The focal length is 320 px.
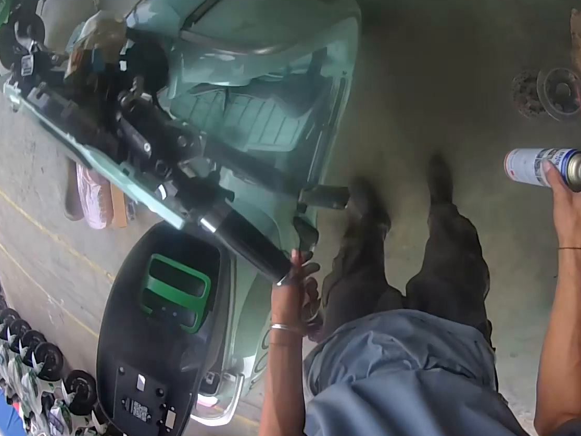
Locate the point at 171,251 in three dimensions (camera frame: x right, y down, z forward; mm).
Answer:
(-278, 71, 701)

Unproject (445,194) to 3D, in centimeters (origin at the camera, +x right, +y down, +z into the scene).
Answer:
(59.9, -9.6, 115.4)

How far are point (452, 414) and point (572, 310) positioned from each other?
0.217 m

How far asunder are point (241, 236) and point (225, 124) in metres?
0.489

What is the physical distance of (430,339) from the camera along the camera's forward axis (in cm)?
43.2

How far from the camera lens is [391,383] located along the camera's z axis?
0.331 m

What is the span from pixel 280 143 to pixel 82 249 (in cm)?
217.7

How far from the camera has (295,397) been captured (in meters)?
0.435

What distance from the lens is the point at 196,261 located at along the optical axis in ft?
2.261

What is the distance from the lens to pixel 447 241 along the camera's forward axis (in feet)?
2.260

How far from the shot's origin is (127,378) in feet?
1.974

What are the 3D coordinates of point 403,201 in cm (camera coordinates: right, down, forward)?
(44.9, -6.9, 122.9)

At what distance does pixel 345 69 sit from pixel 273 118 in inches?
10.29

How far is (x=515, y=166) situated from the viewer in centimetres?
45.7

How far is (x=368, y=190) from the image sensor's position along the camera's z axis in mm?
1261

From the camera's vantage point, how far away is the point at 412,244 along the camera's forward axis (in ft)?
4.281

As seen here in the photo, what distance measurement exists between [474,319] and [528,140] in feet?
3.189
